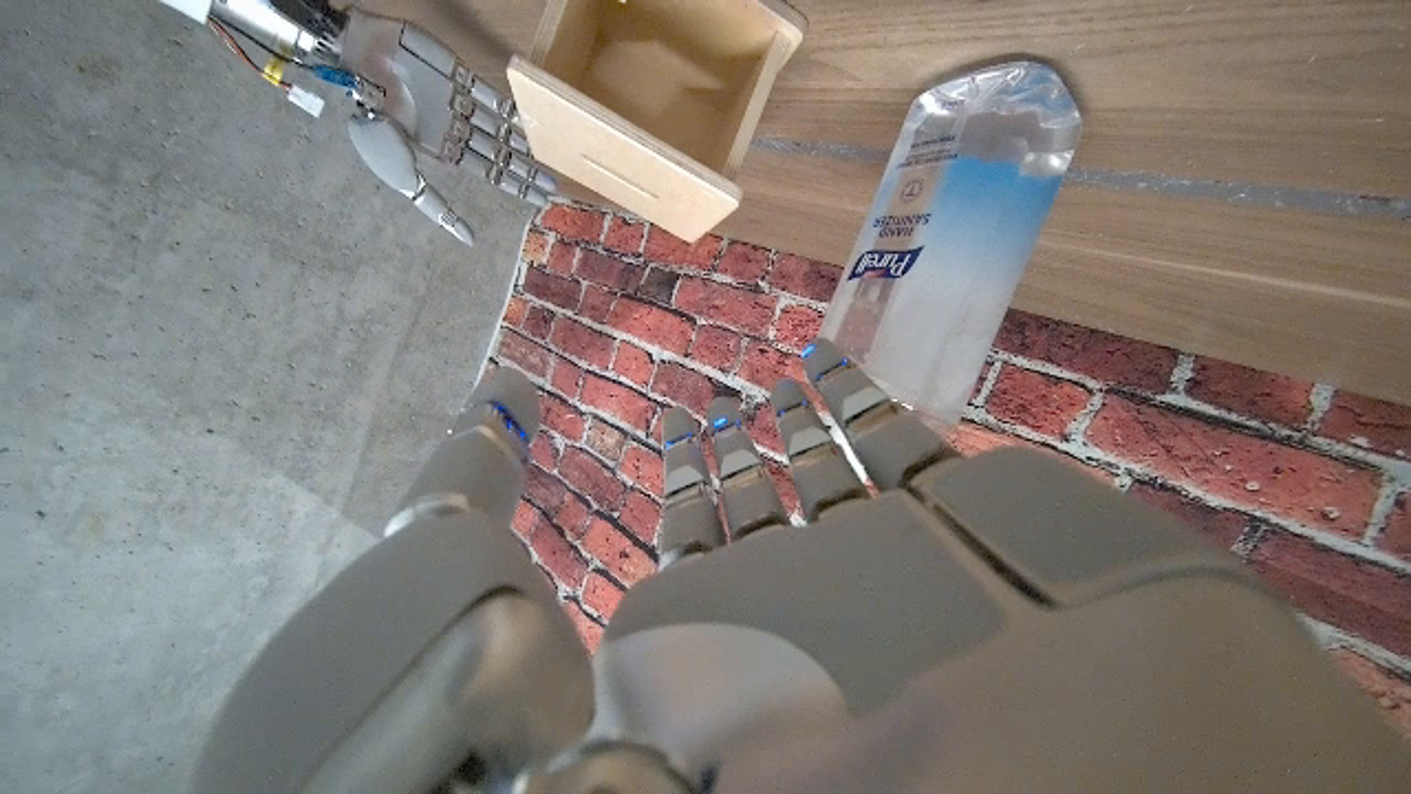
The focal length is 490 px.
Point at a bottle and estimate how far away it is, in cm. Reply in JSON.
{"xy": [953, 228], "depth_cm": 26.5}
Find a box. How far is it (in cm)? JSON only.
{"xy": [653, 93], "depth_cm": 40.6}
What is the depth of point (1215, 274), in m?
0.357
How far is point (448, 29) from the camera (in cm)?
52.3
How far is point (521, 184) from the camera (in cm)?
52.2
